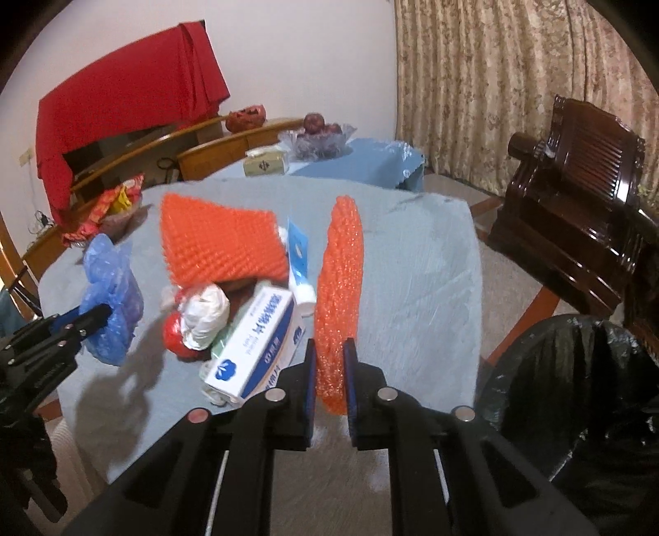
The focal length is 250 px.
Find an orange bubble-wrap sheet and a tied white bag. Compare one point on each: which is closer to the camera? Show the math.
Orange bubble-wrap sheet: at (340, 297), depth ≈ 12.7 cm
Tied white bag: at (206, 318), depth ≈ 18.0 cm
Compare the depths: 12.7 < 18.0
Closer: orange bubble-wrap sheet
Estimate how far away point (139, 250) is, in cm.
43.5
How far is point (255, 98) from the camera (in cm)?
140.1
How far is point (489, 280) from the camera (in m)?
0.97
